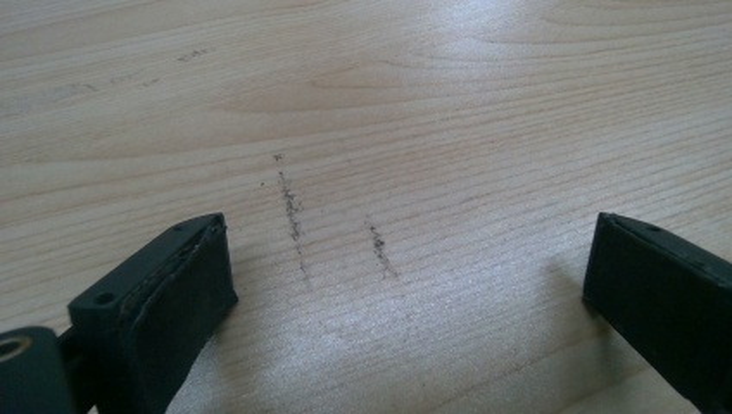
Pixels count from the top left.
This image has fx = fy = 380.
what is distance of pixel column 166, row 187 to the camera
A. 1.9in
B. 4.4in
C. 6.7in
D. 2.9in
B.

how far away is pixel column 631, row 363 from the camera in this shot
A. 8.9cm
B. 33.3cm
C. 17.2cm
A.

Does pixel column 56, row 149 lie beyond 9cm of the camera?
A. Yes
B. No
A.

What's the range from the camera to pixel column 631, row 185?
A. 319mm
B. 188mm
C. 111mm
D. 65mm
C.

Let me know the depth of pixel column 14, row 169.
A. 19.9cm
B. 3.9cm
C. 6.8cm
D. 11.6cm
D.

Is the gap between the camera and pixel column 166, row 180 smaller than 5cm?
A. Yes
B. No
B.

